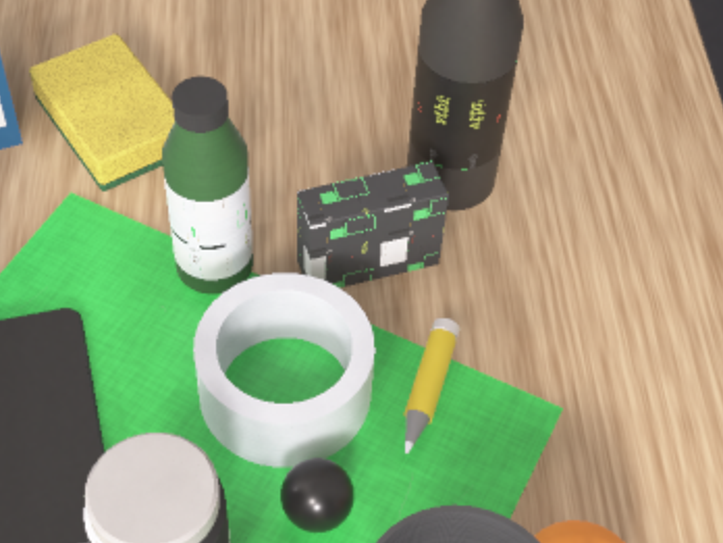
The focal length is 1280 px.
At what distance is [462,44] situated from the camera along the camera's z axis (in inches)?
28.57

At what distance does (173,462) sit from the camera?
0.606 meters

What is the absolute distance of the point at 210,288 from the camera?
2.561 feet

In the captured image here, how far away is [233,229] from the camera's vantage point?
2.443 ft

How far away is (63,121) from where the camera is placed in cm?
84.2

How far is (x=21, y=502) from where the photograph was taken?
68.6cm
